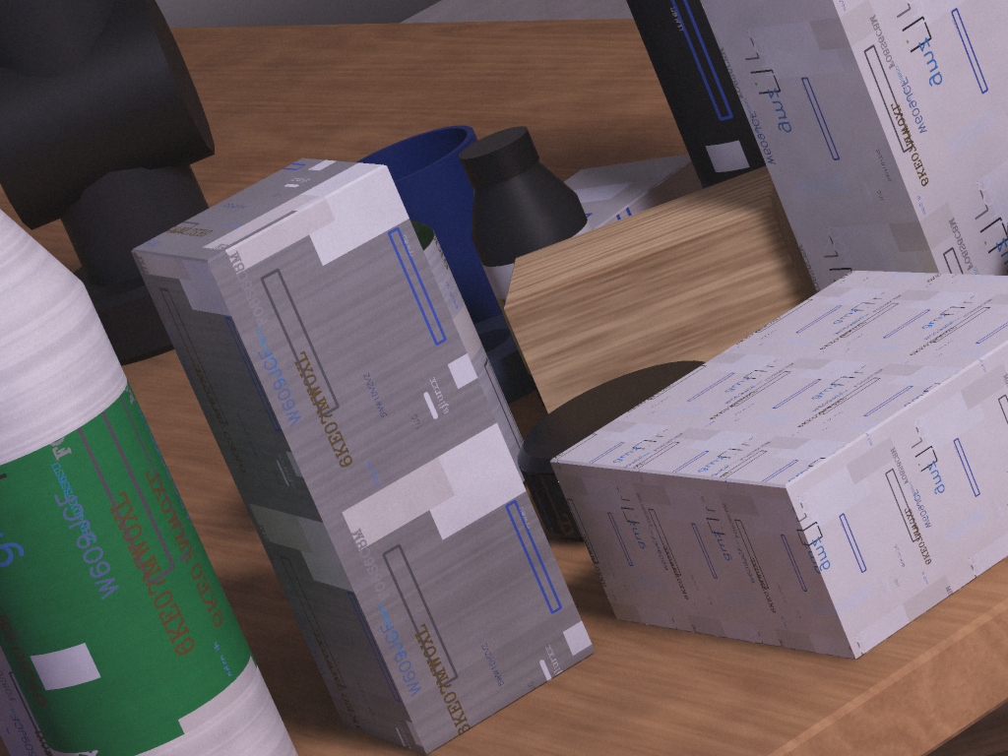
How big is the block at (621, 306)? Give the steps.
True size: about 11.4 cm
Opposite edges: (519, 344), (797, 241)
Apparent size = sqrt((797 - 519)^2 + (344 - 241)^2) = 296 px
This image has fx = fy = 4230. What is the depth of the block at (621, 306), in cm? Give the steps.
Depth = focal length * true size / apparent size = 4230 * 11.4 / 296 = 162.9 cm
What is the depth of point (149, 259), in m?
1.412
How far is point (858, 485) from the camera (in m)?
1.344
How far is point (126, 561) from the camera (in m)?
1.394
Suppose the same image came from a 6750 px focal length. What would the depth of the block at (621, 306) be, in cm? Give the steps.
Depth = focal length * true size / apparent size = 6750 * 11.4 / 296 = 260.0 cm
